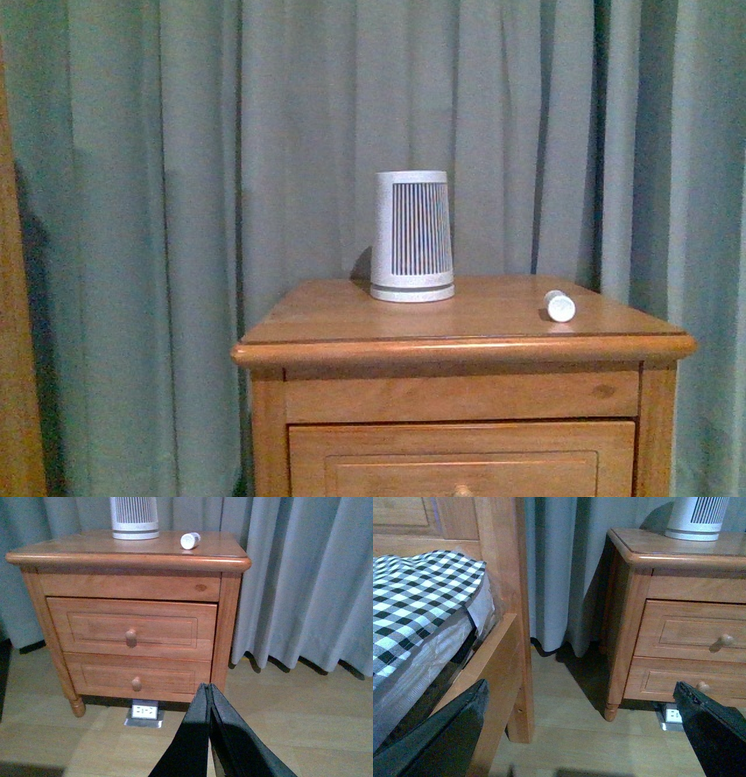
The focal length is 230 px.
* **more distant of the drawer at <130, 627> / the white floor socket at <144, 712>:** white floor socket
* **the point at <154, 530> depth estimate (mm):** 616
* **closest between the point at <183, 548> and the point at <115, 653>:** point at <183, 548>
